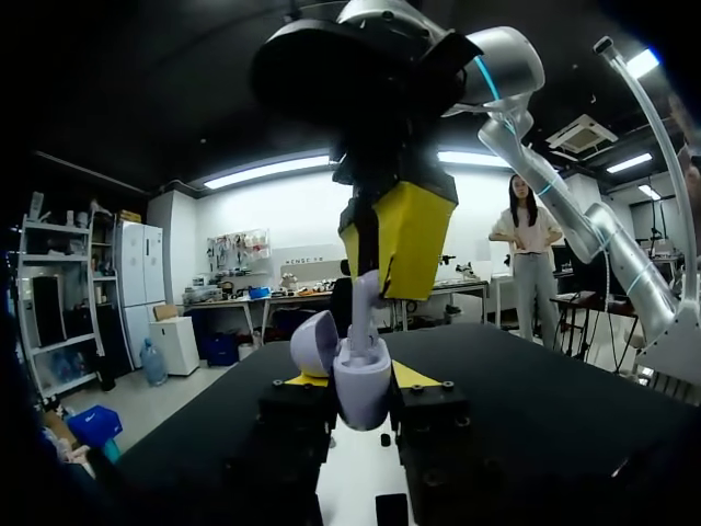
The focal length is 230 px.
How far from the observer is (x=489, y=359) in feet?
1.30

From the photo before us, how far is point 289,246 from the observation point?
3.13 meters

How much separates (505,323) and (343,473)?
3.68m

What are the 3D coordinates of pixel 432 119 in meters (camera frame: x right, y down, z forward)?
(0.032, -0.075, 0.090)

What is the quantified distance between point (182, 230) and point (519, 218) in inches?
169.83

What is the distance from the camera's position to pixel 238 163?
9.005ft

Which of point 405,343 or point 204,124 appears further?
point 204,124

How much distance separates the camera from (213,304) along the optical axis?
2.48 metres

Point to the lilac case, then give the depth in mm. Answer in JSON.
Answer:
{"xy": [363, 396], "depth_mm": 93}

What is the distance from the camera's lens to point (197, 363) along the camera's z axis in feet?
6.68

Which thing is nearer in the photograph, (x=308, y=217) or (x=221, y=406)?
(x=221, y=406)

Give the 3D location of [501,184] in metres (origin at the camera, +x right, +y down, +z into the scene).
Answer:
(2.246, -1.529, 3.178)

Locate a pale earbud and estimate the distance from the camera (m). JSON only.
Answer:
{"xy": [367, 316], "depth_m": 0.088}

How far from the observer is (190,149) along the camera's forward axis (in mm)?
2531

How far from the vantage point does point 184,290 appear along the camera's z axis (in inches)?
108.24

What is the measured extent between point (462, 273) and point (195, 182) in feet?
13.55

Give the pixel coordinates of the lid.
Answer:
[314,343]

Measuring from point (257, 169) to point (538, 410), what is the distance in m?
3.39

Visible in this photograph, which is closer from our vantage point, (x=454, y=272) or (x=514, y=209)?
(x=514, y=209)

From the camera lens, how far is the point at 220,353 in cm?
219.0
